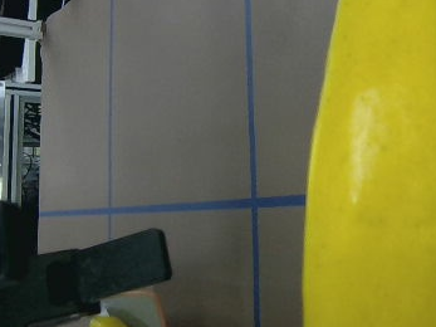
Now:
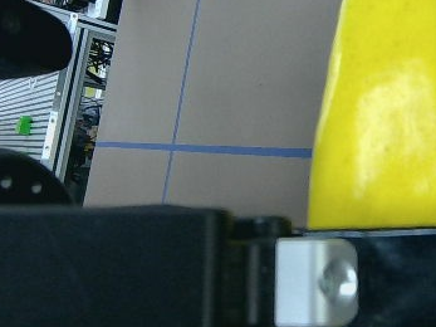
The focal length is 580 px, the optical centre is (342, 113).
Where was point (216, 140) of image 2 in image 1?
[148, 199]
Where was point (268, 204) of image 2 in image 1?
[203, 258]
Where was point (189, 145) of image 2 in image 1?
[124, 207]
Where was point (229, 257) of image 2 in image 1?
on the gripper
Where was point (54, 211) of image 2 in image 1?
on the gripper
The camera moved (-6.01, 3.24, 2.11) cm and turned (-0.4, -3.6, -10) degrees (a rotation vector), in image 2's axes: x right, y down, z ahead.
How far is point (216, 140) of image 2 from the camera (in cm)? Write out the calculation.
Same point in image 1: (148, 199)
Lens distortion: small
Corrected for the turn = (148, 199) rotated by (0.4, 3.6, 10) degrees = (176, 162)
Parallax in x = 176 - 216 = -40 px
Pixels from centre = 176 - 342 = -166 px
Depth = (focal length * move right - pixels from centre * move ahead) / parallax = (580 * (-6.01) - (-166) * 2.11) / (-40) = (-3485.8 - (-350.26)) / (-40) = -3135.54 / (-40) = 78.4 cm
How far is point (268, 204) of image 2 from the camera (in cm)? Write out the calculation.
Same point in image 1: (203, 258)
Lens distortion: small
Corrected for the turn = (203, 258) rotated by (0.4, 3.6, 10) degrees = (219, 229)
Parallax in x = 219 - 268 = -49 px
Pixels from centre = 219 - 342 = -123 px
Depth = (focal length * move right - pixels from centre * move ahead) / parallax = (580 * (-6.01) - (-123) * 2.11) / (-49) = (-3485.8 - (-259.53)) / (-49) = -3226.27 / (-49) = 65.8 cm
